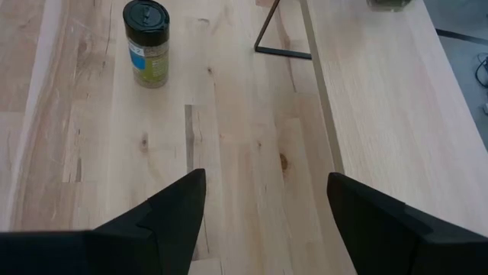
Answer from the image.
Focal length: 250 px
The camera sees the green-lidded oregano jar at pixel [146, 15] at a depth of 24 cm.
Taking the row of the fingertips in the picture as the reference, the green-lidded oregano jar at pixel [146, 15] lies above it.
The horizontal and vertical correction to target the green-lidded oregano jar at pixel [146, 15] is 11 cm left and 9 cm up.
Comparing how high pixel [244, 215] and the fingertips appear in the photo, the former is lower.
